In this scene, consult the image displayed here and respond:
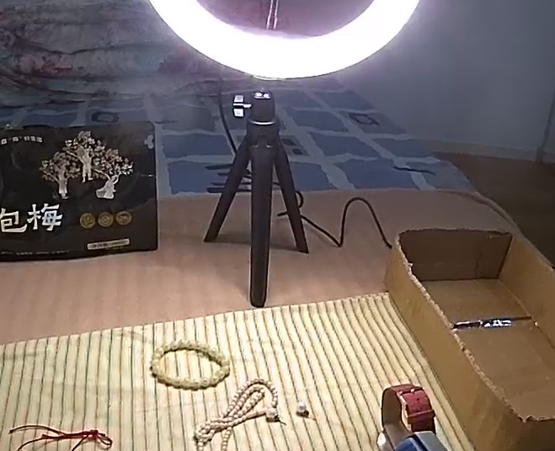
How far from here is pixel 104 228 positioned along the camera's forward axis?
53.2cm

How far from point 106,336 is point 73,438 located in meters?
0.115

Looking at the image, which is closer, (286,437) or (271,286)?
(286,437)

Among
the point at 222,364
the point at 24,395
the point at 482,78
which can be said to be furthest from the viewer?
the point at 482,78

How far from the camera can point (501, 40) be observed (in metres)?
1.838

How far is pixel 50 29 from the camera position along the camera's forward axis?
1040 mm

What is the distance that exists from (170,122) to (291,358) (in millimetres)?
712

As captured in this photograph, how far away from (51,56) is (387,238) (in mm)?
872

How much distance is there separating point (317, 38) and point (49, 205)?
1.047ft

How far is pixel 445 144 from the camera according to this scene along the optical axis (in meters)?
2.006

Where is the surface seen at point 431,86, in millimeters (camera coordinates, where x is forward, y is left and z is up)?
(1881, -600, 533)

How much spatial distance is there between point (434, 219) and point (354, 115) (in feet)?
1.816

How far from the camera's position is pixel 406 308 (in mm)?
476

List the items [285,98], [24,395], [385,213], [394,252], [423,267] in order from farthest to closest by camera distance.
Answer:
[285,98] > [385,213] > [423,267] > [394,252] > [24,395]

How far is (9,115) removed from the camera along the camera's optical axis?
1.040m

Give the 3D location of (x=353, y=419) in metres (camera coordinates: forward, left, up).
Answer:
(0.376, -0.062, -0.145)

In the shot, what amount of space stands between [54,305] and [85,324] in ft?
0.146

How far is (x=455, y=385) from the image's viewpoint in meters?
0.386

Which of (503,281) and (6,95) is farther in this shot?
(6,95)

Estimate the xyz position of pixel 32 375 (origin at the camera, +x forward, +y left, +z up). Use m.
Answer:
(0.371, 0.195, -0.120)

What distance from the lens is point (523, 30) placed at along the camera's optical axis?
183.0 cm

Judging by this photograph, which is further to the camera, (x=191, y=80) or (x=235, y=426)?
(x=191, y=80)

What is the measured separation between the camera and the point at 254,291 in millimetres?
508
